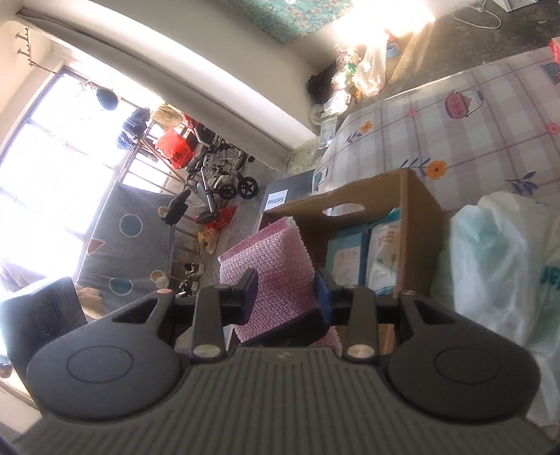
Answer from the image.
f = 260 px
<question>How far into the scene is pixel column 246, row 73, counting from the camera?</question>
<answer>Around 1.400 m</answer>
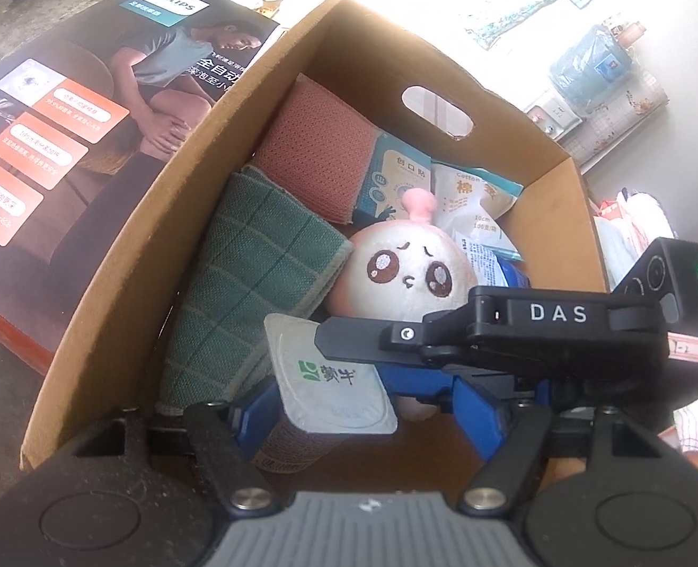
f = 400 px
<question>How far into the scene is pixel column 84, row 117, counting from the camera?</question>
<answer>Around 0.292 m</answer>
